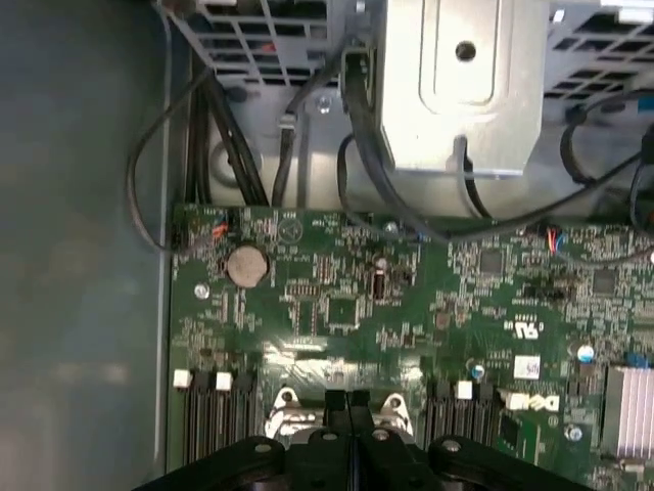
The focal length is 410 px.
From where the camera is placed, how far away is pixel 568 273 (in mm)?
203

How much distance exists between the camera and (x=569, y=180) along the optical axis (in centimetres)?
21.4

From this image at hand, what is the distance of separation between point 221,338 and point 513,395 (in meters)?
0.144

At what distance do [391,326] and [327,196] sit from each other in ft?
0.248

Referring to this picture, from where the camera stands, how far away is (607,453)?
0.680ft

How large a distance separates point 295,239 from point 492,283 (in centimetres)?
10.2

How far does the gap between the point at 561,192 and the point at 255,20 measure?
0.174 meters

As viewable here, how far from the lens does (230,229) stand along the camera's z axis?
18.9 cm

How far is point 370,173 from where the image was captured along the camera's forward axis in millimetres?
140

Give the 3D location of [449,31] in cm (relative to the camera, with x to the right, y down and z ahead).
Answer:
(3.7, -6.5, 12.0)

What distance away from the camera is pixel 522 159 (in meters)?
0.121

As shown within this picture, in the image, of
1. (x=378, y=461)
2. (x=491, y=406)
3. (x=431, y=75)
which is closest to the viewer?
(x=378, y=461)

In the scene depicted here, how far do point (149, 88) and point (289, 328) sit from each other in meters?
0.130

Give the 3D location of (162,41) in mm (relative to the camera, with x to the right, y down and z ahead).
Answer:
(-76, -98, 189)

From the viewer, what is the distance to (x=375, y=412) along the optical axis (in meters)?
0.206

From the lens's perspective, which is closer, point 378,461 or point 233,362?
point 378,461

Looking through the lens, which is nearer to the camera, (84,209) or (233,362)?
(84,209)

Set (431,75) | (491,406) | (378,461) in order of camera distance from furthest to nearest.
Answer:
(491,406) > (431,75) > (378,461)

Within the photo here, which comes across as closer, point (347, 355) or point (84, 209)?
point (84, 209)

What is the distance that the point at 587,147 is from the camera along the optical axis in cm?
21.4

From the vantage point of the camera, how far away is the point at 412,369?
207 mm

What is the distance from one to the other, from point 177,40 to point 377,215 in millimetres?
130

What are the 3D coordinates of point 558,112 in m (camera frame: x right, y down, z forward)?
(0.125, -0.073, 0.214)
